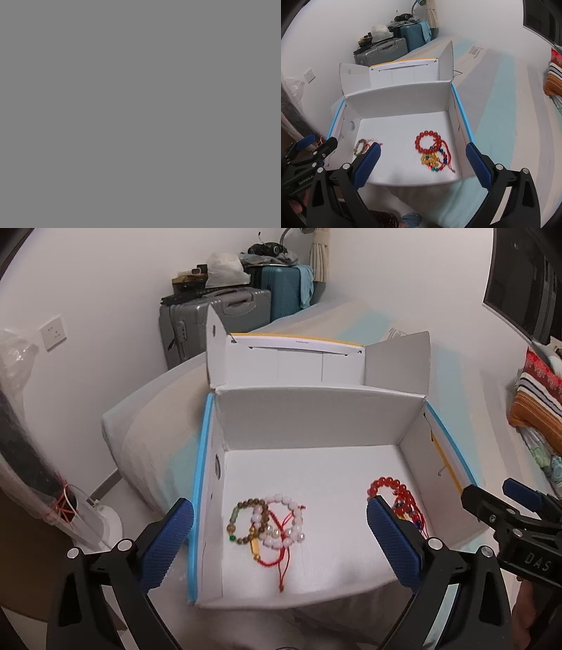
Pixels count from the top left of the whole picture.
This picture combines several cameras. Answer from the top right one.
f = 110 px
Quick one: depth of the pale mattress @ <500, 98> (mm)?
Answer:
396
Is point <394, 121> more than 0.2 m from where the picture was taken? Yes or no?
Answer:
Yes
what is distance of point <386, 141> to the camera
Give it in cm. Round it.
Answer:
30
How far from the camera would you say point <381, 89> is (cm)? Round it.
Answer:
28
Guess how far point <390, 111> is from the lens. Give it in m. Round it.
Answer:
0.34
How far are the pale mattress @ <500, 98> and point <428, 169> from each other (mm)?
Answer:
421
